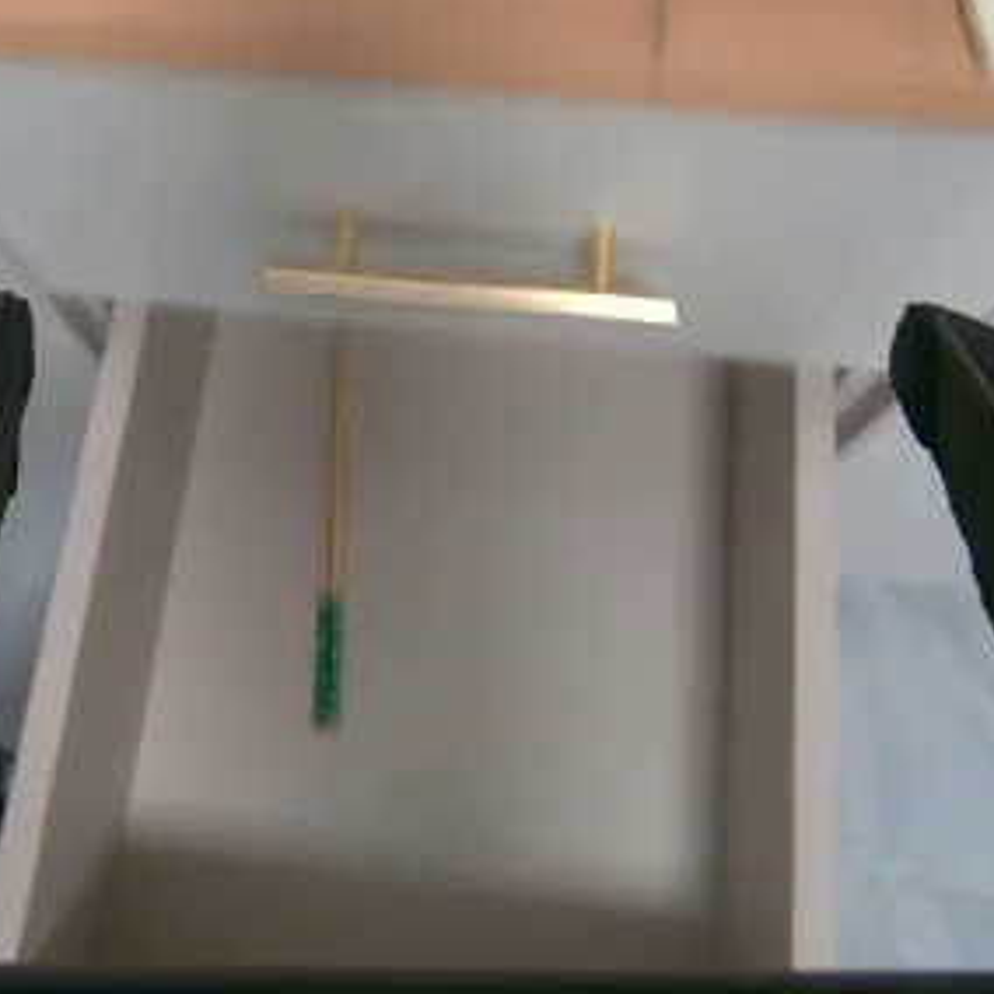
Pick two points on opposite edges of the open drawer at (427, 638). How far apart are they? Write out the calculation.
True span: about 35.4 cm
Opposite edges: (47, 634), (831, 644)
Apparent span = sqrt((831 - 47)^2 + (644 - 634)^2) = 784 px
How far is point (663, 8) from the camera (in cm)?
30.8
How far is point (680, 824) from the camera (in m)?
0.612
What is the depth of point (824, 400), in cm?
52.8
